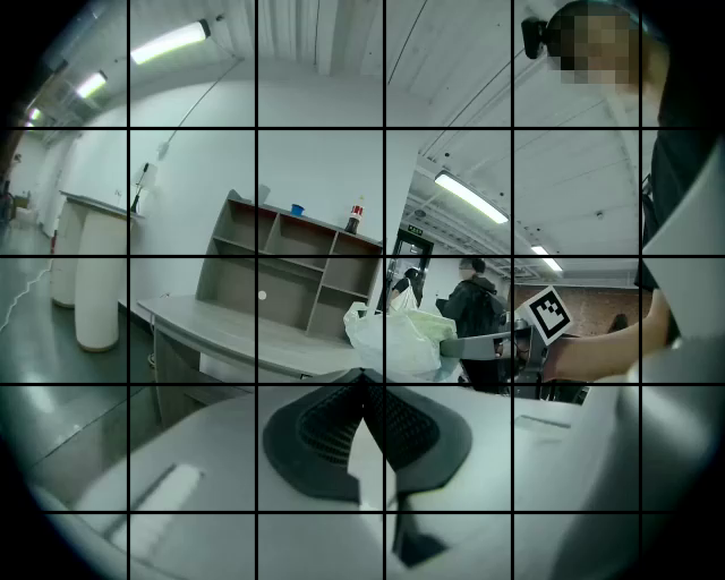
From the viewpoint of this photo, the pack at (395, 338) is 7.1 inches away.
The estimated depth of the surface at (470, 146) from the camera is 56.4 inches.
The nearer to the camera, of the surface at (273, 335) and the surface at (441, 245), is the surface at (273, 335).
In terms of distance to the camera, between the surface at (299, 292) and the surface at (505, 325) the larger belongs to the surface at (299, 292).
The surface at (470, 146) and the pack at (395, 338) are 94.9 inches apart.
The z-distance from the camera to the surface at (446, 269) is 153.0 inches.
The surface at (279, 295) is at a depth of 35.2 inches.
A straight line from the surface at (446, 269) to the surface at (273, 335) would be 160.4 inches long.
